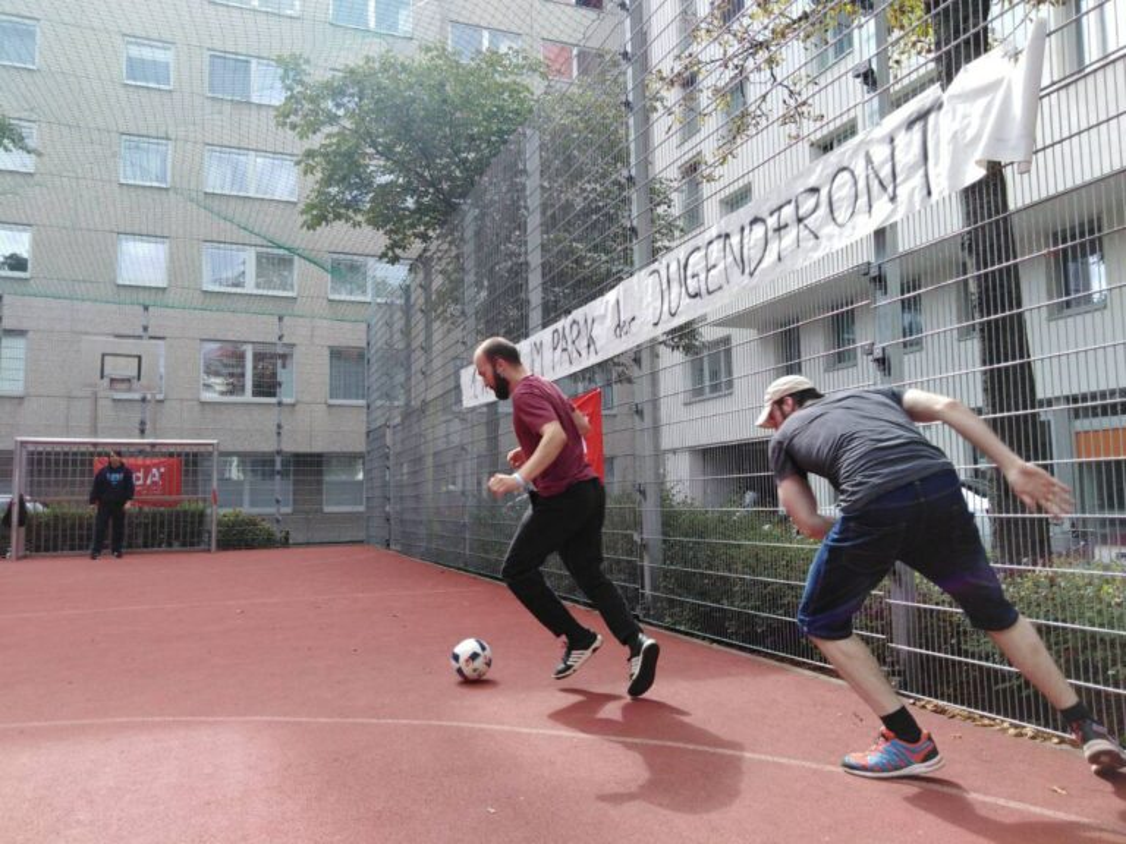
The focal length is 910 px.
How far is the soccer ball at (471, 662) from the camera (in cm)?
466.8
